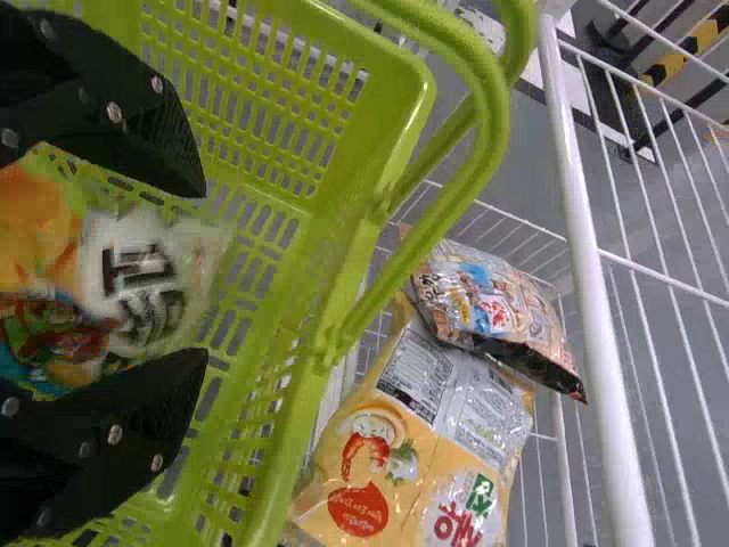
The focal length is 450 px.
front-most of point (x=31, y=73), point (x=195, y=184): point (x=31, y=73)
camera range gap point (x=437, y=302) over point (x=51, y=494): 294 mm
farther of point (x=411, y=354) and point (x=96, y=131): point (x=411, y=354)
